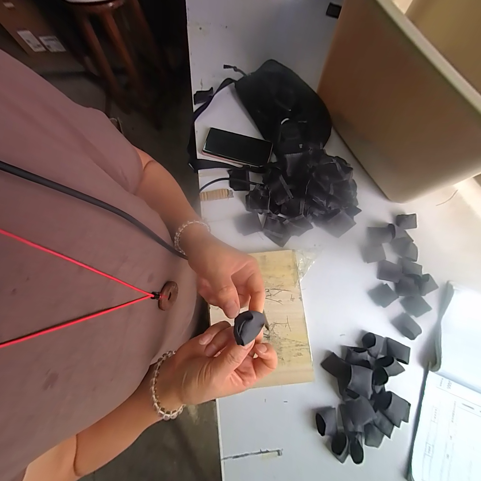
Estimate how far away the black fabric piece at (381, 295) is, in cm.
42.5
